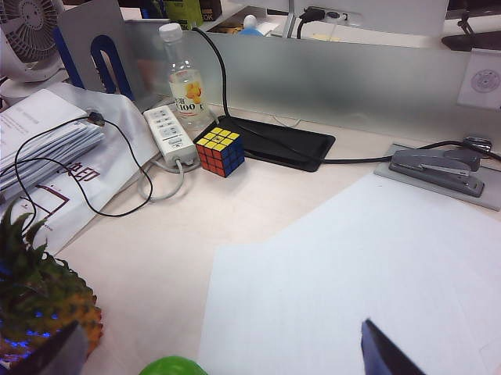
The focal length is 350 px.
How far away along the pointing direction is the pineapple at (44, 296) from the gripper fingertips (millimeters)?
Still 171 millimeters.

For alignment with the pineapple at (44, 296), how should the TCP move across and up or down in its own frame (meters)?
Move 0.197 meters to the left and 0.188 meters down.

